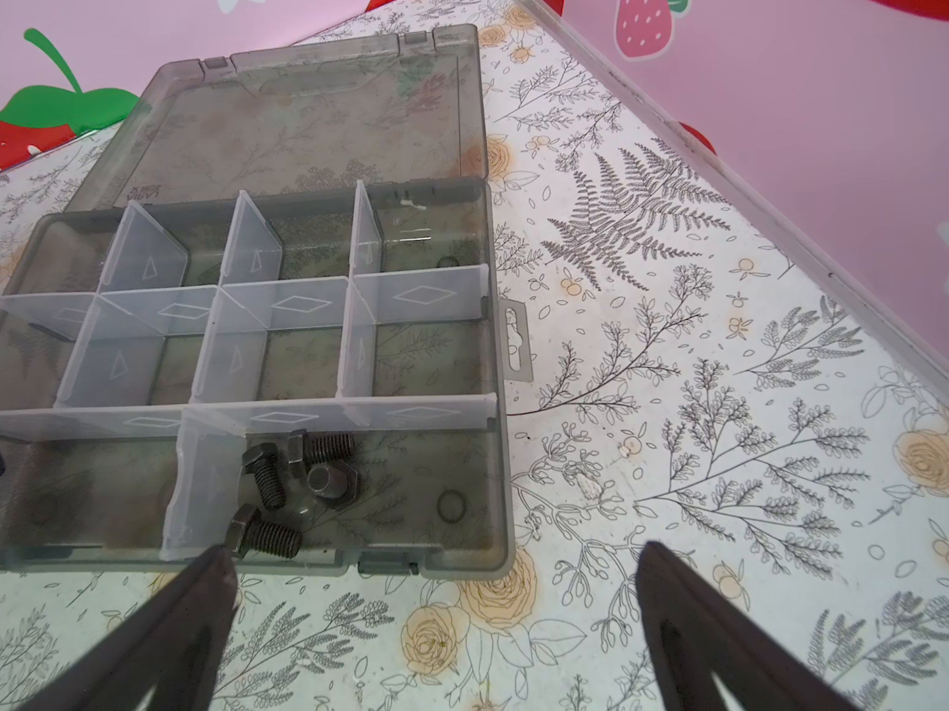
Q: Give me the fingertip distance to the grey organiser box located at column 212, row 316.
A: around 180 millimeters
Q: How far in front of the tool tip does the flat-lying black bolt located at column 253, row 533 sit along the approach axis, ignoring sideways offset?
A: around 82 millimeters
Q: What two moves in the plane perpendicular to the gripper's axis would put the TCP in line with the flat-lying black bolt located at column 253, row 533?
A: left: 94 millimeters, down: 89 millimeters
